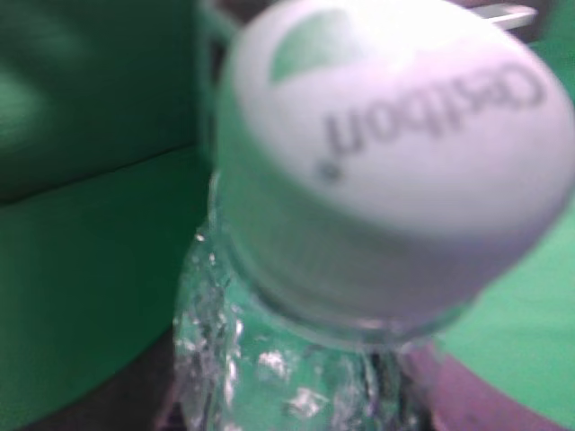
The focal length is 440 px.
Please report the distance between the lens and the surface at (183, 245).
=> About 51.2 centimetres
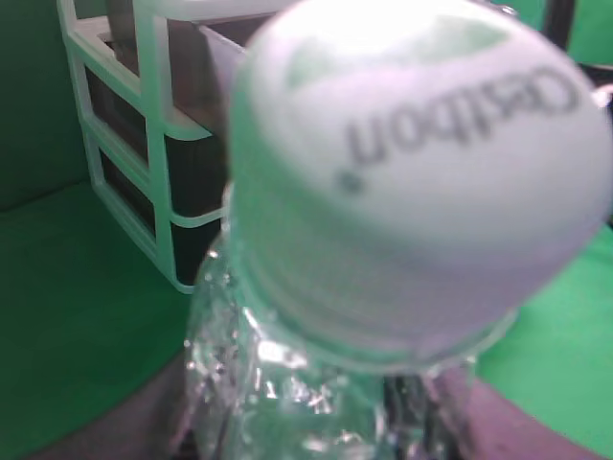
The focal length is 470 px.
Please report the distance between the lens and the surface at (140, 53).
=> About 36.1 centimetres
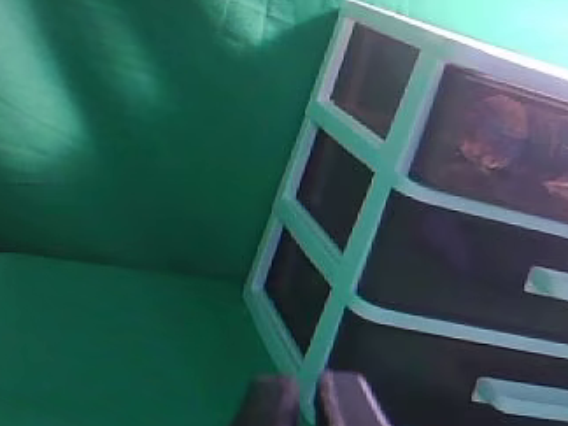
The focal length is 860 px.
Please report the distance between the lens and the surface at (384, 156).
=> About 60.5 centimetres
